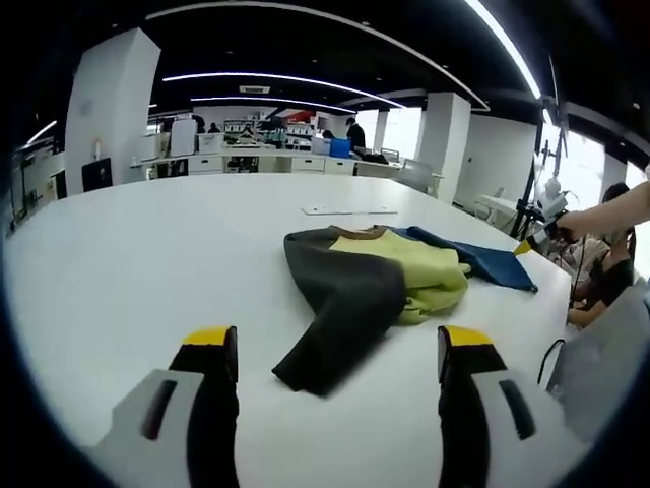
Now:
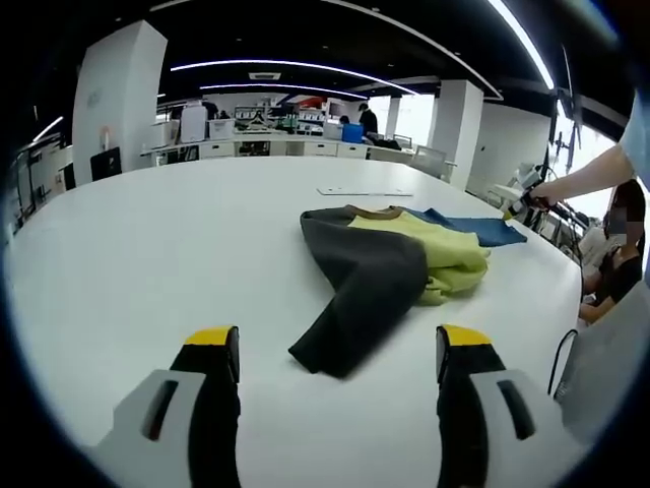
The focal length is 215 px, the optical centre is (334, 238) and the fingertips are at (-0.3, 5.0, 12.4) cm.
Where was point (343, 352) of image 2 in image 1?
[324, 372]
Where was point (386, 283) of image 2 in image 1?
[364, 305]
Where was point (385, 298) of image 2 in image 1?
[364, 319]
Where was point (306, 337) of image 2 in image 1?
[288, 357]
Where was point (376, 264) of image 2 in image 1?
[354, 287]
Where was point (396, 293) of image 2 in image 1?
[375, 314]
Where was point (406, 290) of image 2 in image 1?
[385, 311]
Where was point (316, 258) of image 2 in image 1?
[297, 282]
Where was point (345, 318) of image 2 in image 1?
[326, 340]
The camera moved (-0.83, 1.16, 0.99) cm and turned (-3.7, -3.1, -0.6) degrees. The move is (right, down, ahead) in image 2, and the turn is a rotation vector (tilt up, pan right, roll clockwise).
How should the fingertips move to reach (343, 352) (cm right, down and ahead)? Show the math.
In image 1: (324, 372)
Lens distortion: too large to triangulate
Depth ≈ 14.9 cm
Right of the camera ≈ 0.7 cm
Down from the camera ≈ 8.8 cm
From the fingertips = (right, down, depth) - fingertips = (0.7, 8.8, 14.9) - (-0.3, 5.0, 12.4) = (1.0, 3.8, 2.5) cm
Between the fingers? no
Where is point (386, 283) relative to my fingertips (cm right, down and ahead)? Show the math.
In image 1: (364, 305)
Lens distortion: too large to triangulate
Depth ≈ 18.3 cm
Right of the camera ≈ 4.6 cm
Down from the camera ≈ 3.9 cm
From the fingertips = (right, down, depth) - fingertips = (4.6, 3.9, 18.3) - (-0.3, 5.0, 12.4) = (4.9, -1.1, 5.9) cm
Between the fingers? no
